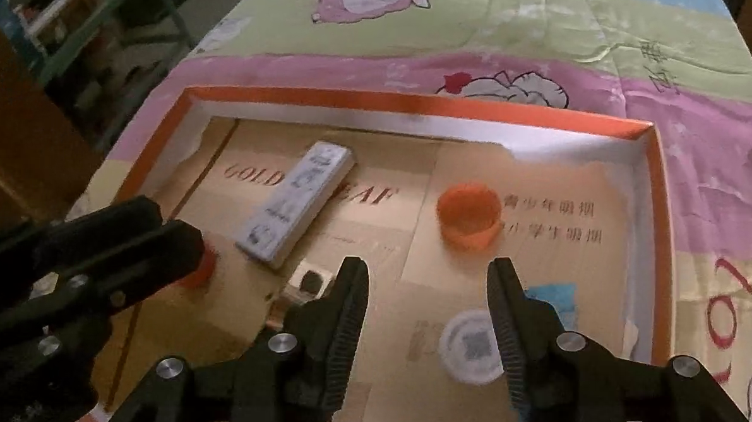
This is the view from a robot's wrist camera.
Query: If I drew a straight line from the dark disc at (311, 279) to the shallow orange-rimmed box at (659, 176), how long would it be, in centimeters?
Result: 16.0 centimeters
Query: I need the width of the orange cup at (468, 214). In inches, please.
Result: 1.1 inches
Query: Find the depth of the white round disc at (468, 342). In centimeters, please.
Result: 13.7 centimeters
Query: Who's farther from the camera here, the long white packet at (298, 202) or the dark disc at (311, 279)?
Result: The long white packet
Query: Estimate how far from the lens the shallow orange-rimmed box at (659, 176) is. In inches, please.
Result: 6.1 inches
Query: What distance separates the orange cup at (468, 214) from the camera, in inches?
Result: 7.0 inches
